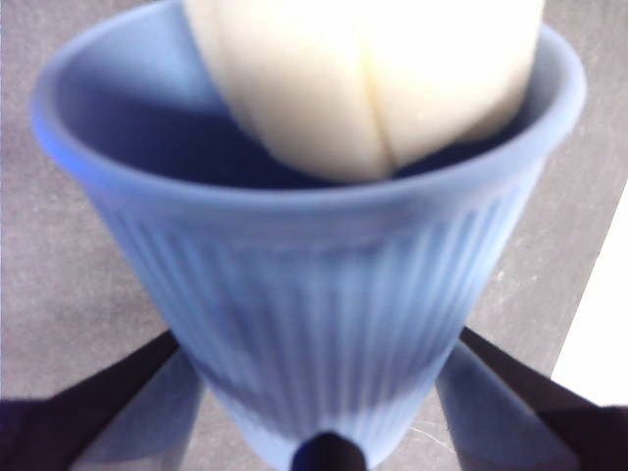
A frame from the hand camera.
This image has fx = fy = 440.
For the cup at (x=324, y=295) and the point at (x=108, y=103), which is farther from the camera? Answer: The point at (x=108, y=103) is the farther one.
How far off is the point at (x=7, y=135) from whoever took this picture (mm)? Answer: Around 150 mm.
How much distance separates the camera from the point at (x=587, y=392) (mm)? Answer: Estimated at 638 mm.
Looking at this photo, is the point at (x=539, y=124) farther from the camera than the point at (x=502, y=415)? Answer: no
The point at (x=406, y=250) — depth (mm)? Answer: The depth is 58 mm.
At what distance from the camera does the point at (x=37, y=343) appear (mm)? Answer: The point at (x=37, y=343) sits about 182 mm away.
